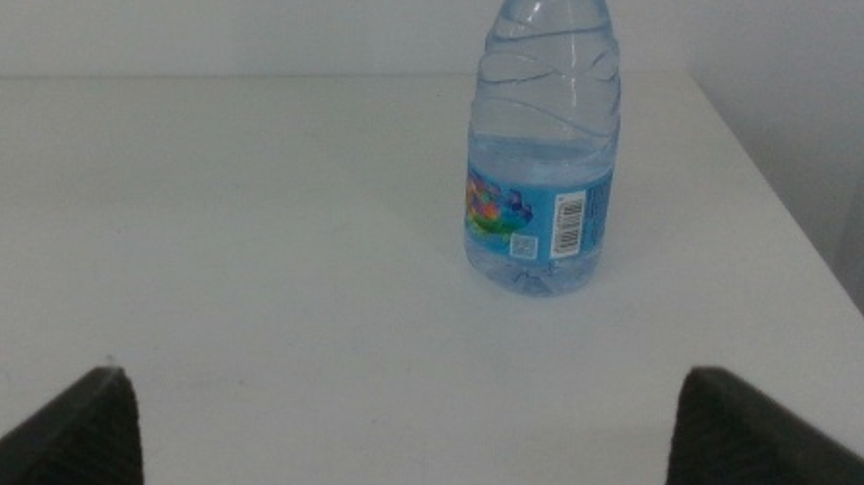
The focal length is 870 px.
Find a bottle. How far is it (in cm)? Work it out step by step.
Pixel: (542, 134)
Opposite edges: (473, 97), (618, 109)
Apparent size = sqrt((618 - 473)^2 + (109 - 97)^2) = 145 px
Actual size: about 6.0 cm
Distance from the camera = focal length * actual size / apparent size = 870 * 6.0 / 145 = 36.0 cm
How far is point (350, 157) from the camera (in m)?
0.528
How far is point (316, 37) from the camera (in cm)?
61.1
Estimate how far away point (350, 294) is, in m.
0.408
